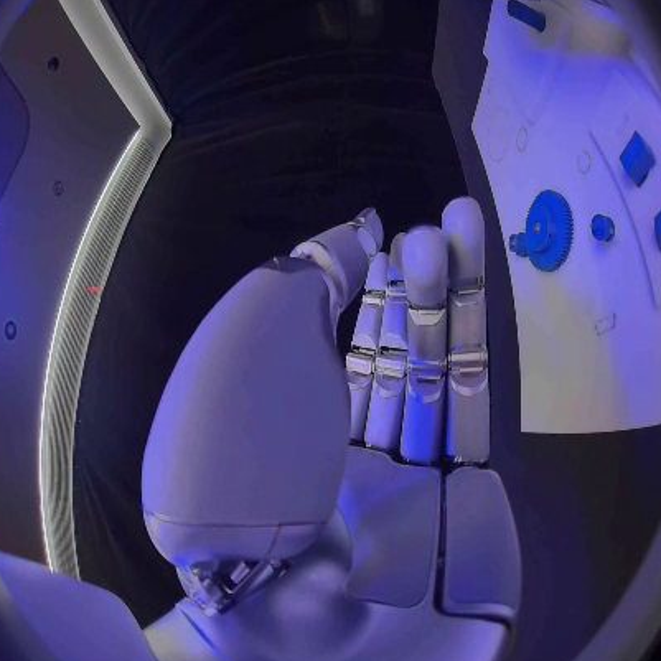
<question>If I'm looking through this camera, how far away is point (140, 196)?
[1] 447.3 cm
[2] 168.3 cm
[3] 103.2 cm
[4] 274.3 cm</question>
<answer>[3]</answer>
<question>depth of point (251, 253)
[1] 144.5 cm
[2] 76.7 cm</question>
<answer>[2]</answer>
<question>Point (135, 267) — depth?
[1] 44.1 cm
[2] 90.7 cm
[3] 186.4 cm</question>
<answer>[2]</answer>
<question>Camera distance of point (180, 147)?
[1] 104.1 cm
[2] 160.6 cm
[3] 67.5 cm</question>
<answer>[1]</answer>
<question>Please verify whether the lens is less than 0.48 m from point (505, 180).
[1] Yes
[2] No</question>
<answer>[1]</answer>
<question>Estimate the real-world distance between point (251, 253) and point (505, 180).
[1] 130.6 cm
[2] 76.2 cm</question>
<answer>[2]</answer>
